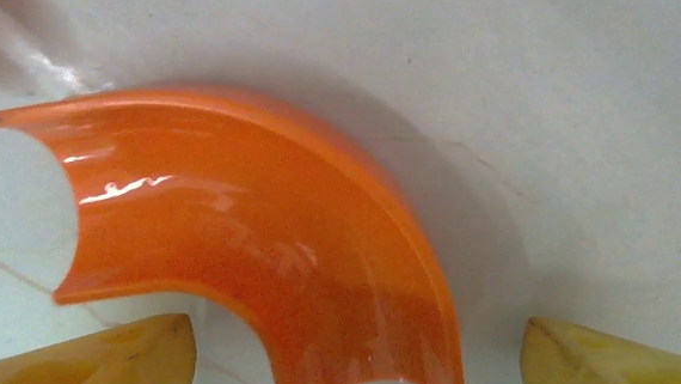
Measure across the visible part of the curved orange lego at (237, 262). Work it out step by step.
True size ≈ 5.9 cm
Endpoints: (62, 283), (427, 240)
Apparent size = √((427 - 62)² + (283 - 240)²) = 368 px
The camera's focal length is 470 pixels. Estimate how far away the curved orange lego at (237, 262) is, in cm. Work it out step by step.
Distance from the camera = focal length × true size / apparent size = 470 × 5.9 / 368 = 7.5 cm
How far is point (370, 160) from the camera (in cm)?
8.2
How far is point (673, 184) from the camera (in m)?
0.087
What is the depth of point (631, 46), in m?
0.081
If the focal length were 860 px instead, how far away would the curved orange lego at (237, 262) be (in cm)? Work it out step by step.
Distance from the camera = focal length × true size / apparent size = 860 × 5.9 / 368 = 13.8 cm
